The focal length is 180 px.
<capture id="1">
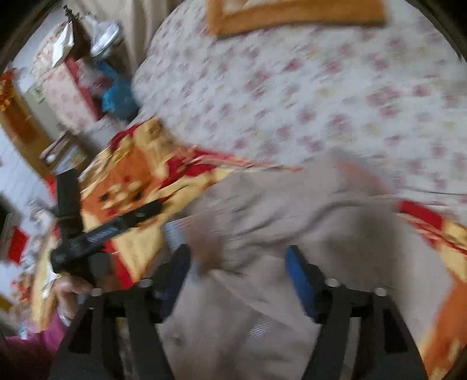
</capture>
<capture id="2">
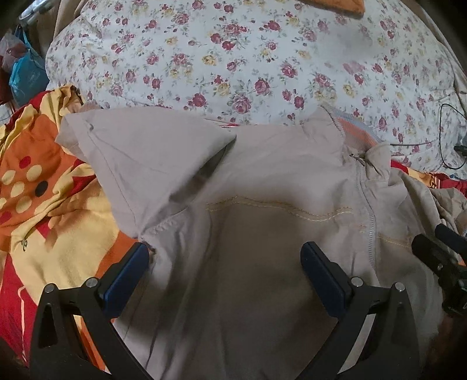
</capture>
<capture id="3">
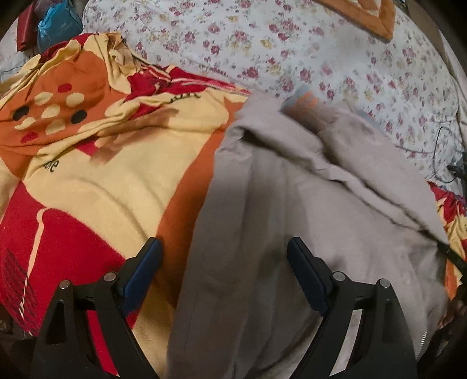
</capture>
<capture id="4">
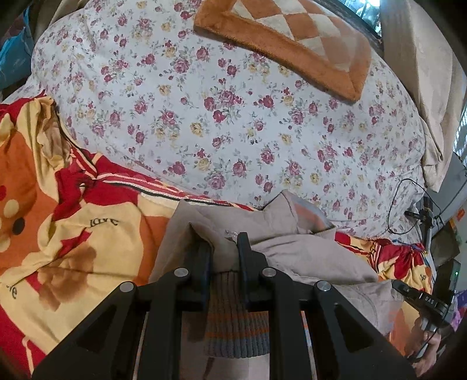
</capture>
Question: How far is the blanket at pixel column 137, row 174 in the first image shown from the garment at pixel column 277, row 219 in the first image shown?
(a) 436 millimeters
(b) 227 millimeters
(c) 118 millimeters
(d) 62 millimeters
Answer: a

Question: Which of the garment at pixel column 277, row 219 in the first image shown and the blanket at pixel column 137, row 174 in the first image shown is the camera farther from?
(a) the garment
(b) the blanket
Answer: b

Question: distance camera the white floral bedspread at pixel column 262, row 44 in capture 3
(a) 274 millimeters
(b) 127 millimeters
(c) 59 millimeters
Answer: a

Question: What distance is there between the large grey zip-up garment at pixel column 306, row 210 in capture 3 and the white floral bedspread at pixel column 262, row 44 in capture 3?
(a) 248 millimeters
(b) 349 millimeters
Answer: b

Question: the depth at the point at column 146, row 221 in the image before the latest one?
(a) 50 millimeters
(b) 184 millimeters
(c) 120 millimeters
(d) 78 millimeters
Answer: c

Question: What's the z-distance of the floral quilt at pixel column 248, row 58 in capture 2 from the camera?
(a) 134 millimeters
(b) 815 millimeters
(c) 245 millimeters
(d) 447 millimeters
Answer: c

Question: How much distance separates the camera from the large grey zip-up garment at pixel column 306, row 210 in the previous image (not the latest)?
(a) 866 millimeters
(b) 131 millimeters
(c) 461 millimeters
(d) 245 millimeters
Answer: b

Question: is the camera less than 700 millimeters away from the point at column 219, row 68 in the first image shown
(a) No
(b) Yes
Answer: b

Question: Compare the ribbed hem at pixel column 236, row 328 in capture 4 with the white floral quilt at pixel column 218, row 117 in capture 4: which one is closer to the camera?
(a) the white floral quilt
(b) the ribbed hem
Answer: b

